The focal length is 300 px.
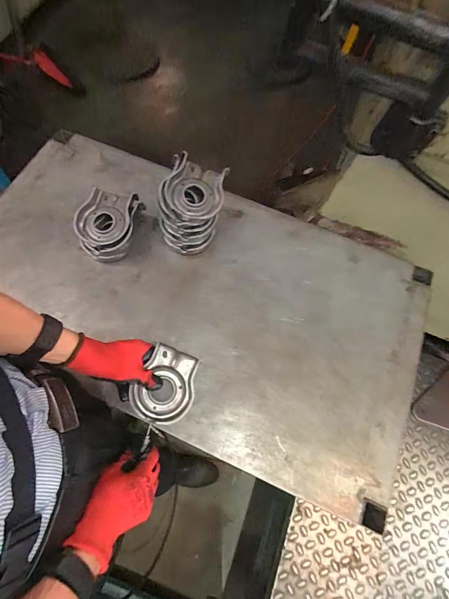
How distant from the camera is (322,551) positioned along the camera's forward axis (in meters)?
0.825

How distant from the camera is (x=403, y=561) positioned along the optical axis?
839mm

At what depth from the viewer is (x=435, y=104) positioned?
41.1cm

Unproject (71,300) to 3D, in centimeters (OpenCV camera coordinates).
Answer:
(-29.7, 0.3, 55.1)

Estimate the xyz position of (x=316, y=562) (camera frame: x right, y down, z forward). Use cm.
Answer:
(24.2, 71.5, 81.3)

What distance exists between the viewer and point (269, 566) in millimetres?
983

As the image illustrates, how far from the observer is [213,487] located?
110.8 cm

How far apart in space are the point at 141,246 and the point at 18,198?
31.2 cm

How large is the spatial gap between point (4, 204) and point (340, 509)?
873 mm

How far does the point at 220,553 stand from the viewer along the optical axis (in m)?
1.023

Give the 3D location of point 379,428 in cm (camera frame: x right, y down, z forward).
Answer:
(25.7, 21.9, 52.5)

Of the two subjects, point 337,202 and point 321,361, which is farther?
point 337,202

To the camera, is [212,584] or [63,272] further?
[212,584]

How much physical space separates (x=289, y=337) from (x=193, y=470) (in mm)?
784

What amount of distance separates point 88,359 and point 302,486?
384 millimetres

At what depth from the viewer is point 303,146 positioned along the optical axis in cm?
58.6

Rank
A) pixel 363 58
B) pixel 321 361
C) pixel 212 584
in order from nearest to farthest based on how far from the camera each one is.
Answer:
pixel 363 58
pixel 321 361
pixel 212 584

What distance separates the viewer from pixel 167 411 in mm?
482

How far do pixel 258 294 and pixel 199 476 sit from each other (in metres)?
0.821

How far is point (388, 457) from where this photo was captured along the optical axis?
0.509m

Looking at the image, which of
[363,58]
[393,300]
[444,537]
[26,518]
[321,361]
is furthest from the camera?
[444,537]

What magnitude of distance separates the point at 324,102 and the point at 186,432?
0.558m

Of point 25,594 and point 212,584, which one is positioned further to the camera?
point 212,584
